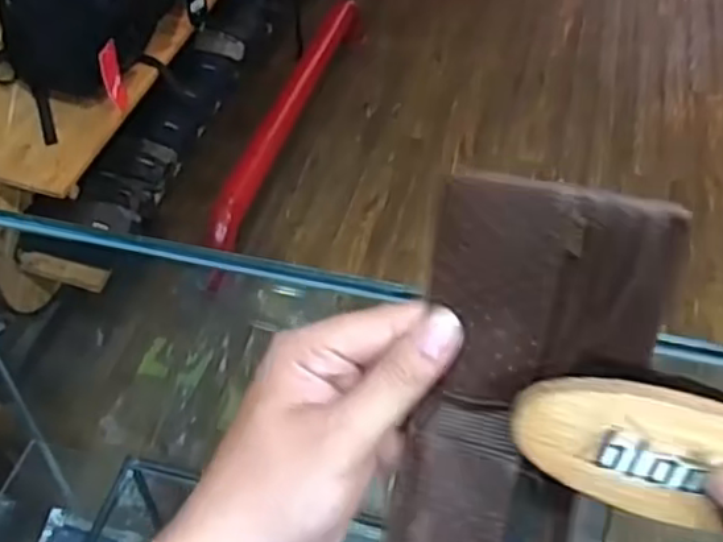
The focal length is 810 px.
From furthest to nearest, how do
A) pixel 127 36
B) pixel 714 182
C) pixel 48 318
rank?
pixel 714 182 > pixel 48 318 > pixel 127 36

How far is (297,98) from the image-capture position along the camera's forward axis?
2.490 metres

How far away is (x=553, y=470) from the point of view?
0.993 ft

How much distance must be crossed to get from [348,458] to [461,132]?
2.540 meters

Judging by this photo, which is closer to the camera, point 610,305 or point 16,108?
point 610,305

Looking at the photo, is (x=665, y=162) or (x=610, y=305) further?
(x=665, y=162)

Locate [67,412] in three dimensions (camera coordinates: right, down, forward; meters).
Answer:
(-0.735, 0.353, 1.968)

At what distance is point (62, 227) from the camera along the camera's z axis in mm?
601

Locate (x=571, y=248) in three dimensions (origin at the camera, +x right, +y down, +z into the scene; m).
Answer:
(0.077, -0.008, 0.302)

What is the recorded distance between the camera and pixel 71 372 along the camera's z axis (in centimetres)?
199.1

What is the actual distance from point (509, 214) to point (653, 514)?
0.126 m

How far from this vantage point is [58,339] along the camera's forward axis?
1.983 metres

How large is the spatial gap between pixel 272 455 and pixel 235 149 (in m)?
2.446

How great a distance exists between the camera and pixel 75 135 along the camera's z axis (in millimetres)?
1642

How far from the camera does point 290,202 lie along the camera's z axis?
2462mm

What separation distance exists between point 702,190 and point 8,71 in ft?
6.629

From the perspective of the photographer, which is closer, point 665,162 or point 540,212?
point 540,212

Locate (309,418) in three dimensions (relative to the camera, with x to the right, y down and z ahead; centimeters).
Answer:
(-2.2, 6.1, 33.2)

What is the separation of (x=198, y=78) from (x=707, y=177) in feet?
5.290

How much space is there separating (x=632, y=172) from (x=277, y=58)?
1.200 metres

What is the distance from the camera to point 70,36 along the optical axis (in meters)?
1.612

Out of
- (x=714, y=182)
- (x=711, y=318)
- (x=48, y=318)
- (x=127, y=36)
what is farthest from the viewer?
(x=714, y=182)

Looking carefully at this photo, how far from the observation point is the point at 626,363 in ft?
1.076
